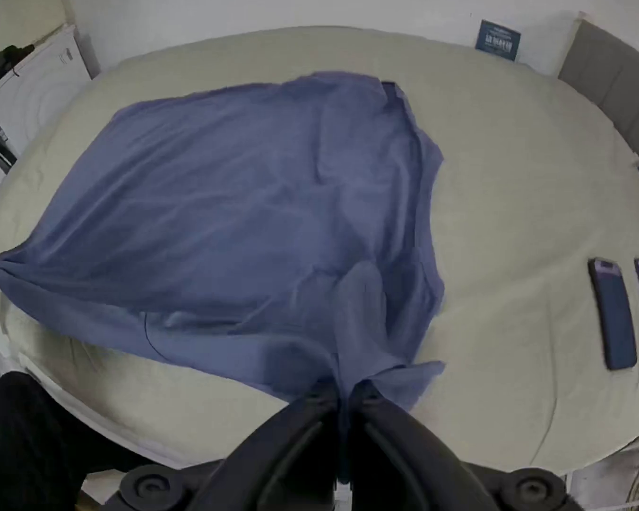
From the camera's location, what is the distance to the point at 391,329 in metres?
0.213

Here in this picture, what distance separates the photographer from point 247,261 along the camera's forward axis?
25.7cm

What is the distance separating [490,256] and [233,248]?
267 mm

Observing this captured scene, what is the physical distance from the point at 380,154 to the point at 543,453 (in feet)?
1.272

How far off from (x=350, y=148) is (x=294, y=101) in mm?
141

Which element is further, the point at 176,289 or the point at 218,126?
the point at 218,126

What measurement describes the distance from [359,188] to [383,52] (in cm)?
54.4

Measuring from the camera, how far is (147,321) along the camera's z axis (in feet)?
0.714

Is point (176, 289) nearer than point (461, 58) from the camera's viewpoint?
Yes

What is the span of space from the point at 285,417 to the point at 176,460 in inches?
7.81

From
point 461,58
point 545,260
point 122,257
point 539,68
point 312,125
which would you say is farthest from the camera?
point 539,68

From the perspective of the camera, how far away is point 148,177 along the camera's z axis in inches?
12.91

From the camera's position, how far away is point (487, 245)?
0.822 feet

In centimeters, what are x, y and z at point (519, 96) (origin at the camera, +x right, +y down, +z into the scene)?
(45.9, -38.5, 44.1)

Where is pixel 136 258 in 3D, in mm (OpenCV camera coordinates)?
(-212, 2, 267)

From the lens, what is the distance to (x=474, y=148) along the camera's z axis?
0.328 meters

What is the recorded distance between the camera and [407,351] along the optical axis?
0.203 meters

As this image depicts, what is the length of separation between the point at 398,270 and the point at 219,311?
0.552 feet

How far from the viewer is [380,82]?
364 mm

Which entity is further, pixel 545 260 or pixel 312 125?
pixel 312 125

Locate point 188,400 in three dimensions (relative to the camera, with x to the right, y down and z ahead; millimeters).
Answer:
(-118, 125, 198)

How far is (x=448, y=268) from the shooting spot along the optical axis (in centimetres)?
24.2

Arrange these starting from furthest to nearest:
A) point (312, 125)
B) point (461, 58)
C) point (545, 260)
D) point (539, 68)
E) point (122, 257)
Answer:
point (539, 68), point (461, 58), point (312, 125), point (122, 257), point (545, 260)
